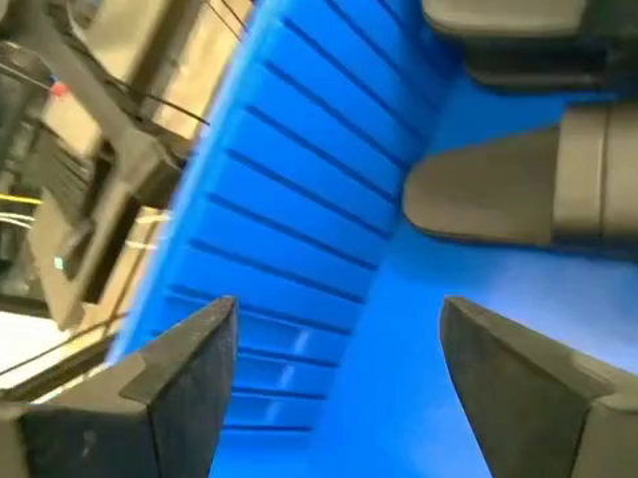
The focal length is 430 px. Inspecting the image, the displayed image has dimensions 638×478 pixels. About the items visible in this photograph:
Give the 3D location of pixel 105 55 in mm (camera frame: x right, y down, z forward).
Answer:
(-431, -372, 847)

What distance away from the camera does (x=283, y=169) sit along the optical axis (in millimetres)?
313

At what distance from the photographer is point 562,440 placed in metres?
0.065

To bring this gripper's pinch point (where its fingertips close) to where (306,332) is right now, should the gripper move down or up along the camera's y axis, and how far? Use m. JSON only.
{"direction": "down", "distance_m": 0.061}

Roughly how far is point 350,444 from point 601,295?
0.738 ft

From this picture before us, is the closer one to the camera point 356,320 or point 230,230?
point 230,230

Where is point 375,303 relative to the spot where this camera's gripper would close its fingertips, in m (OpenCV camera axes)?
(0.045, 0.040, 0.287)

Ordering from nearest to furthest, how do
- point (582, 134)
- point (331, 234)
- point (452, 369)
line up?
point (452, 369) < point (582, 134) < point (331, 234)

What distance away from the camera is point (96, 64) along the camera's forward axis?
50.9 cm

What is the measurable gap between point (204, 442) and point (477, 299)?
292 mm

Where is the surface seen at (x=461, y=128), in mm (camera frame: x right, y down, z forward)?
(130, -101, 395)

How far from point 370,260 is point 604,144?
0.199m

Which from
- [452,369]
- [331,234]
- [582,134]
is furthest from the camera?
[331,234]

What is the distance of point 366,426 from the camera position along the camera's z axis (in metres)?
0.362

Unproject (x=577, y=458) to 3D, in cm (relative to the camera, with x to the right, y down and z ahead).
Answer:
(3.7, 3.2, 6.3)

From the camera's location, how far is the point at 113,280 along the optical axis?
2.744 feet

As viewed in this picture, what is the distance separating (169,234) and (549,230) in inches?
9.91

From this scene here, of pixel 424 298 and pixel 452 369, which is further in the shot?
pixel 424 298

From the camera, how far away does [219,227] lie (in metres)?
0.291

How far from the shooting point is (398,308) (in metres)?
0.379

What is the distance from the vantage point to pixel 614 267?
0.279 meters

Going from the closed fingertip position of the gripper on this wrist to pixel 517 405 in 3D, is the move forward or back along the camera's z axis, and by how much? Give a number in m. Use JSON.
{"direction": "back", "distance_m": 0.034}

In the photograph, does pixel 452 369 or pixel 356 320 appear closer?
pixel 452 369

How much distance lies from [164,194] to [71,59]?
0.628ft

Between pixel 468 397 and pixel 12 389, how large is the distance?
1.756ft

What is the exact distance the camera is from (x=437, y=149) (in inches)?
15.93

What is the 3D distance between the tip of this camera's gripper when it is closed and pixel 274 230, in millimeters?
217
